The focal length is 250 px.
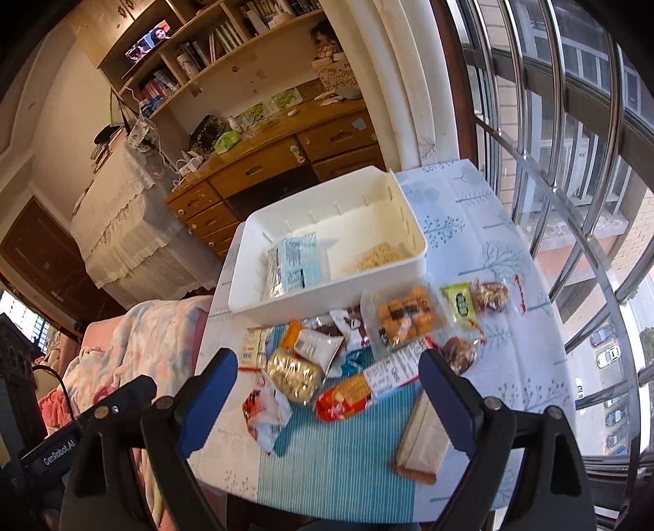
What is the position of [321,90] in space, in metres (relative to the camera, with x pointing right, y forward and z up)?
(-0.037, 1.085, 1.055)

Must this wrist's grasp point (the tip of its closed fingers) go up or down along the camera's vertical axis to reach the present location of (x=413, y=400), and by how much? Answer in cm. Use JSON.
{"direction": "down", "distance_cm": 11.7}

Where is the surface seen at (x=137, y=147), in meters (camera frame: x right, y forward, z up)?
(-1.080, 0.961, 0.761)

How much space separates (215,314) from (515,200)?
751mm

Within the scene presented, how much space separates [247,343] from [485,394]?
38.4 cm

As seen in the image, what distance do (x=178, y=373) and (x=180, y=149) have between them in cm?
133.7

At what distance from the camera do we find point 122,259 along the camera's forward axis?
1360 millimetres

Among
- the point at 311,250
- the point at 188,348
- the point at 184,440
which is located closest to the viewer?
the point at 184,440

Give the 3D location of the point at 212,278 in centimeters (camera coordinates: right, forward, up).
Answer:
(-77.5, 156.3, 1.9)

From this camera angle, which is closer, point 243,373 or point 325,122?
point 243,373

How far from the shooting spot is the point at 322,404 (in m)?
0.27

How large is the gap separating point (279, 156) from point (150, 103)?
3.079ft

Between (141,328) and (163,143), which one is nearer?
(141,328)

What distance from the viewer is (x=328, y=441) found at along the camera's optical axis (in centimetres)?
28.9

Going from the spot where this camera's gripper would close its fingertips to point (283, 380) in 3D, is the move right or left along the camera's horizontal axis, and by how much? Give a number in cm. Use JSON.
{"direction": "left", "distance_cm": 6.6}

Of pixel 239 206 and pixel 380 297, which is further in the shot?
pixel 239 206

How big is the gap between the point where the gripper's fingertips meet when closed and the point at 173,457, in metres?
0.10

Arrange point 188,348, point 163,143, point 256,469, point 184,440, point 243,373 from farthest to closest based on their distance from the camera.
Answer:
point 163,143
point 188,348
point 243,373
point 256,469
point 184,440

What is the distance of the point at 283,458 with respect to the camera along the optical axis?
0.29 metres

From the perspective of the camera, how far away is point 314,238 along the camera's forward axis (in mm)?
473

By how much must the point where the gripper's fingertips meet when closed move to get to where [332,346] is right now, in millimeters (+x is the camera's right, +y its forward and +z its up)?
(5, 186, -47)

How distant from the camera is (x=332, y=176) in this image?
102.5 cm

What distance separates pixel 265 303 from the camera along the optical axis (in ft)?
1.17

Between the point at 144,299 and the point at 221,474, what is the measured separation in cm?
201.6

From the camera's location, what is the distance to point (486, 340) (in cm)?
28.2

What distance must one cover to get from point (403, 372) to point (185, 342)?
0.67m

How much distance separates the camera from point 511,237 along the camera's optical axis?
13.27 inches
